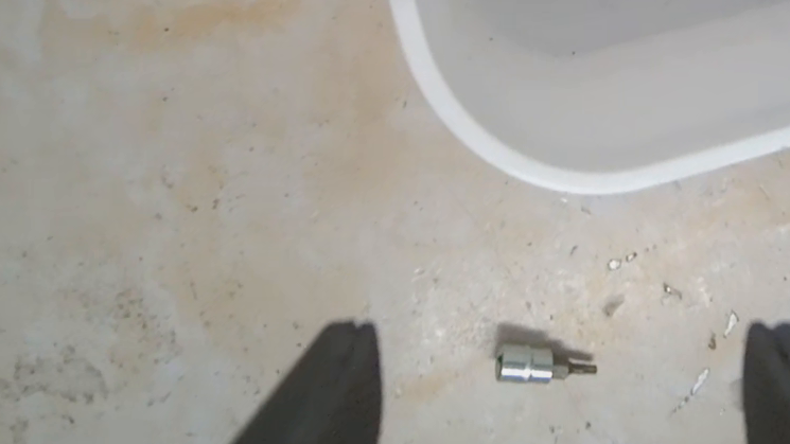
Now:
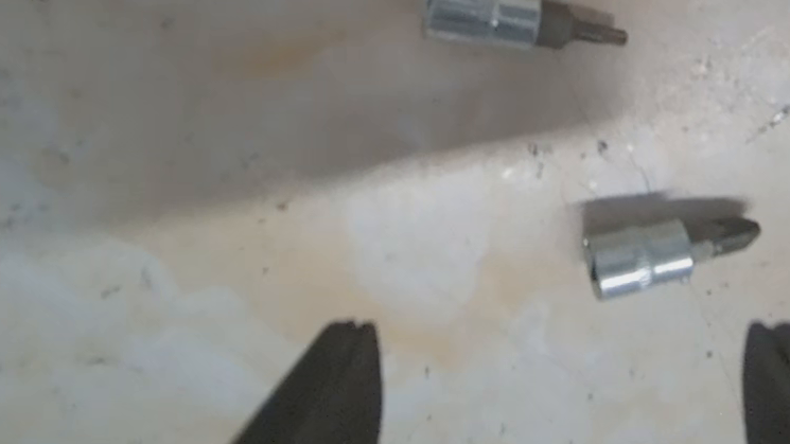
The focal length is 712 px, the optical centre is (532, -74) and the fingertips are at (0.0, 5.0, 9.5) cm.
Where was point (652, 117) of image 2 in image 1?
[613, 408]
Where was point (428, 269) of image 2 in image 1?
out of view
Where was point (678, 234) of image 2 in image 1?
out of view
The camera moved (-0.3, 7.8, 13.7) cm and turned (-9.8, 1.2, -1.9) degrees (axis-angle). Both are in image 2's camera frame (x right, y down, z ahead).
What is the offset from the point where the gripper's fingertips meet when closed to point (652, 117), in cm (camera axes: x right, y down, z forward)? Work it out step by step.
In image 1: (613, 408)
Lens distortion: small, but non-square pixels can throw off triangulation
Depth by eye ≈ 12.6 cm
Right of the camera ≈ 2.1 cm
Down from the camera ≈ 3.2 cm
From the fingertips = (right, down, depth) - fingertips = (2.1, 3.2, 12.6) - (0.0, 5.0, 9.5) = (2.1, -1.8, 3.1) cm
Would the fingertips close on that exact spot? no
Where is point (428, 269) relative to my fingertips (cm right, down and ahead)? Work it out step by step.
In image 1: out of view, so can't triangulate
Depth by eye ≈ 12.6 cm
Right of the camera ≈ -1.8 cm
Down from the camera ≈ 5.7 cm
From the fingertips = (right, down, depth) - fingertips = (-1.8, 5.7, 12.6) - (0.0, 5.0, 9.5) = (-1.8, 0.7, 3.1) cm
Would the fingertips close on that exact spot? no
